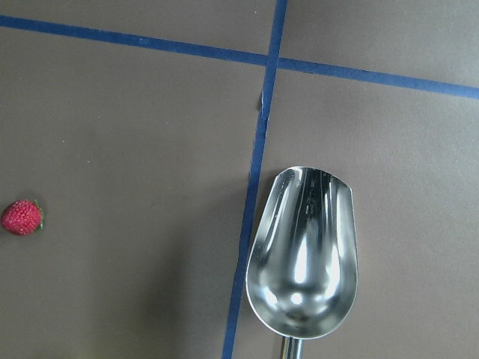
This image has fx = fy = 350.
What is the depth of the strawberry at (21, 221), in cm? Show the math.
True size ≈ 3.3 cm
Opposite edges: (21, 199), (21, 235)
Size in the image = 235 − 199 = 36 px
Distance = focal length × true size / size in the image = 350 × 3.3 / 36 = 32.1 cm
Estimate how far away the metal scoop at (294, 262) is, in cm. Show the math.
True size ≈ 10.1 cm
Opposite edges: (247, 262), (357, 262)
Size in the image = 357 − 247 = 110 px
Distance = focal length × true size / size in the image = 350 × 10.1 / 110 = 32.1 cm
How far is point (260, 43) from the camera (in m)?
0.321
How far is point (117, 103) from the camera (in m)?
0.324
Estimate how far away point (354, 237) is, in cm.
32.0
